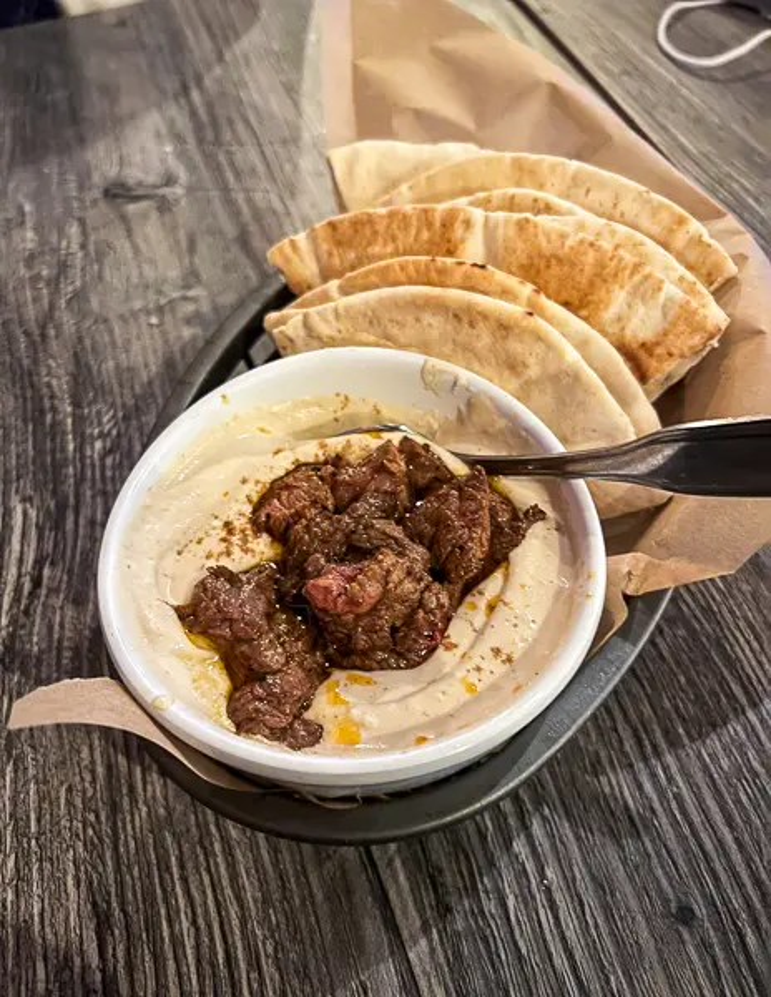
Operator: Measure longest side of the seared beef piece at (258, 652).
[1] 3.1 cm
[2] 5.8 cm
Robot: 2
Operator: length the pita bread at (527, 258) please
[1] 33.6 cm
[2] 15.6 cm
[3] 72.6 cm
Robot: 2
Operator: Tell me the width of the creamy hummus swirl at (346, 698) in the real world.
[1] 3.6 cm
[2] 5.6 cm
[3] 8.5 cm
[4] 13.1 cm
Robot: 4
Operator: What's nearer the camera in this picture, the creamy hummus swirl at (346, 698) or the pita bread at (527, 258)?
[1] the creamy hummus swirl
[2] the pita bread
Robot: 1
